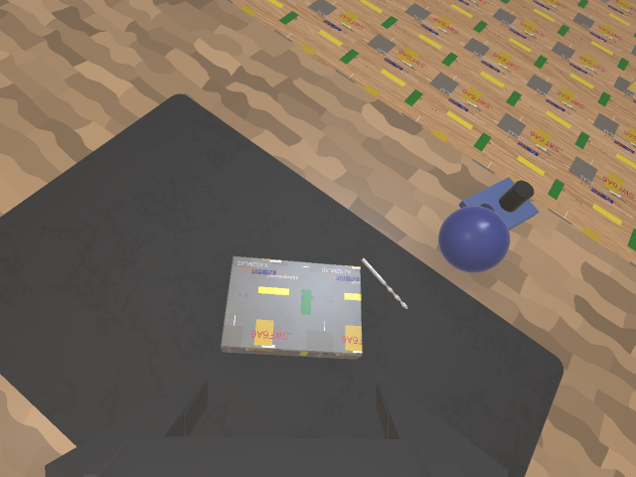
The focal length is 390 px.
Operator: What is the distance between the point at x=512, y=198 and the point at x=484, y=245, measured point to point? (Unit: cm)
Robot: 8.7 cm.
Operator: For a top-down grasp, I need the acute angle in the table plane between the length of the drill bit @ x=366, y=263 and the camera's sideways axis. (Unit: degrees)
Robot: 50 degrees.
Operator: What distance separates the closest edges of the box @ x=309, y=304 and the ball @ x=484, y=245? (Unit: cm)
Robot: 7.3 cm.
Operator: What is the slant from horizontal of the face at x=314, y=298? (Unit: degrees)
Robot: 0 degrees.
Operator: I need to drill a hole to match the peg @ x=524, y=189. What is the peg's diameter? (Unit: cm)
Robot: 1.9 cm.
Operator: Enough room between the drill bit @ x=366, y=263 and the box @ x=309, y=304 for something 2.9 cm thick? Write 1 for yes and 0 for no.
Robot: 0
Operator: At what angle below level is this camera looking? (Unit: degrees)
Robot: 63 degrees.
